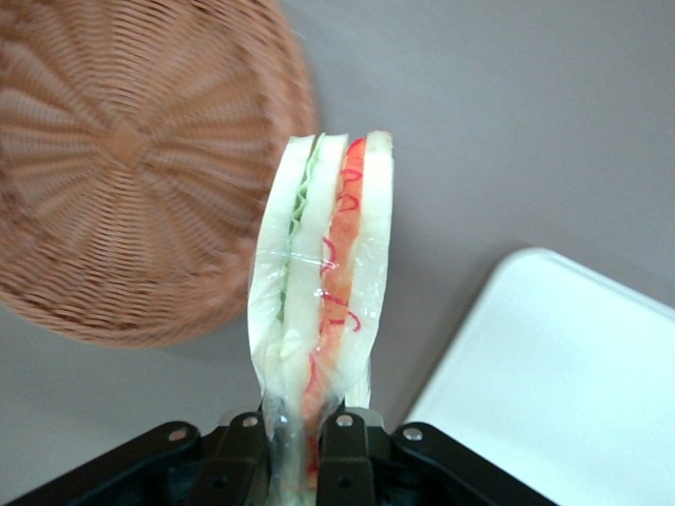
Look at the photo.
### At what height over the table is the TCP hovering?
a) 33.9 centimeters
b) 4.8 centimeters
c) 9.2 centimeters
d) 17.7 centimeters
d)

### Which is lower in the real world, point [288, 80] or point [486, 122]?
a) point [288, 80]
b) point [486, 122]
b)

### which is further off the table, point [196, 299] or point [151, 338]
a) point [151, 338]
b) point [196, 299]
a)

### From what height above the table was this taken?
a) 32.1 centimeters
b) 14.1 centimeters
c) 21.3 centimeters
a)

